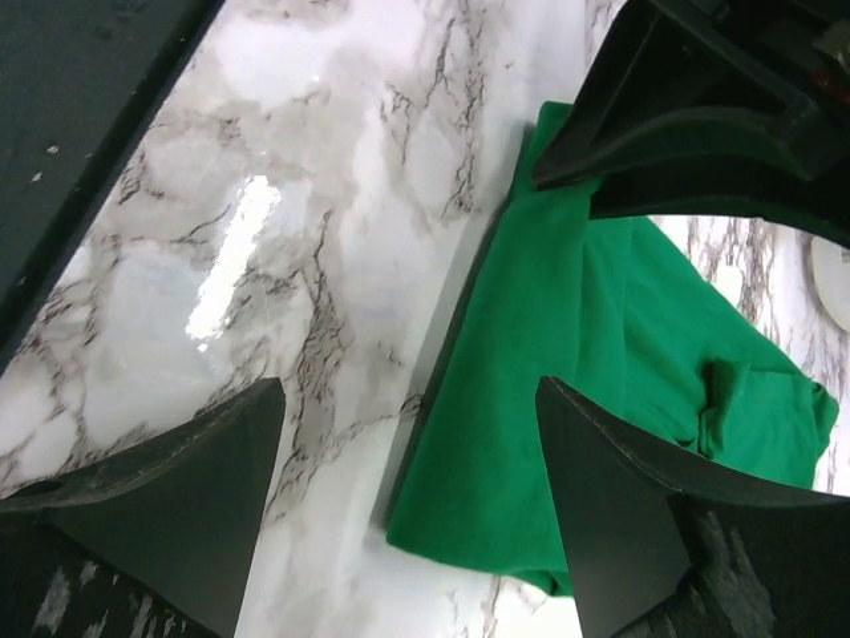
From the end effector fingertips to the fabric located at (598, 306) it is 11.4 cm.
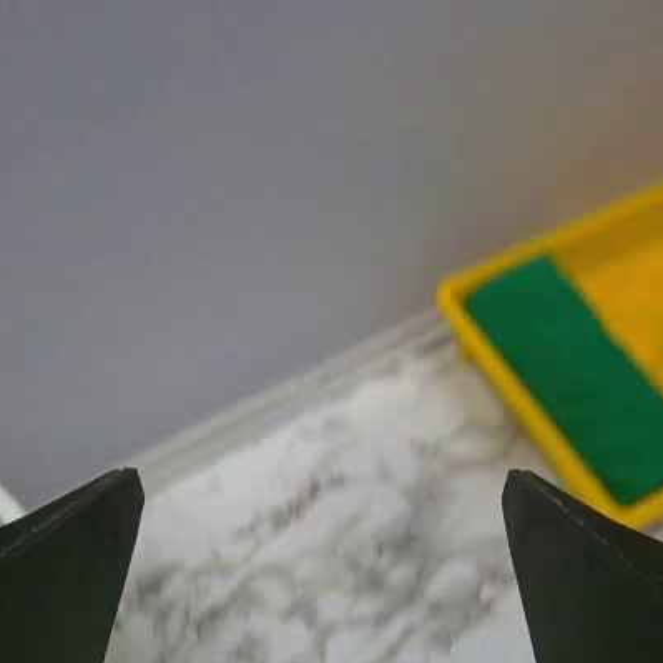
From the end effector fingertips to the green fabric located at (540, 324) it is 40.1 cm.
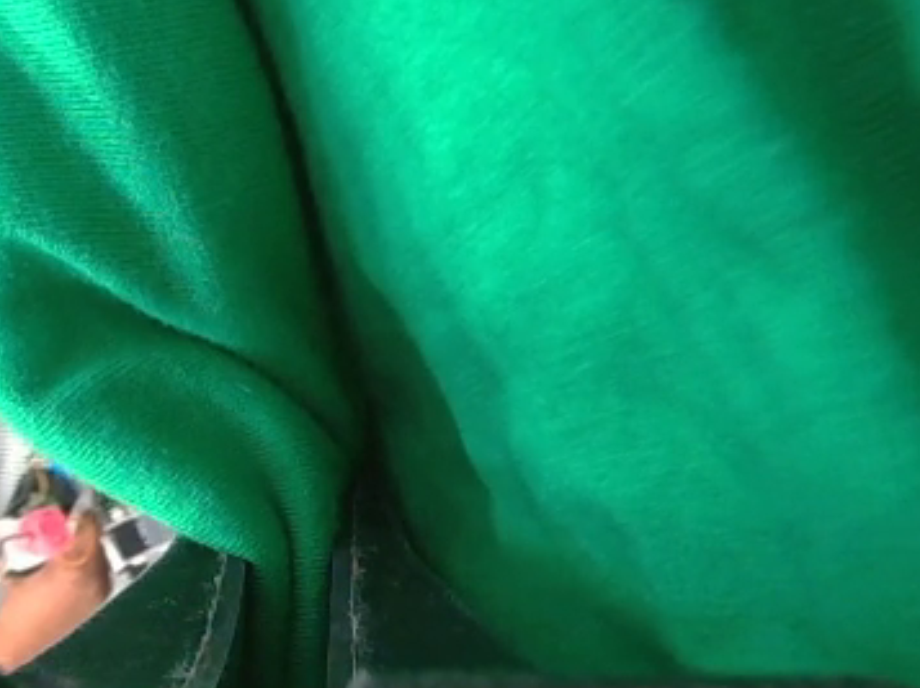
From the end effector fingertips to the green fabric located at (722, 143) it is 9.6 cm.
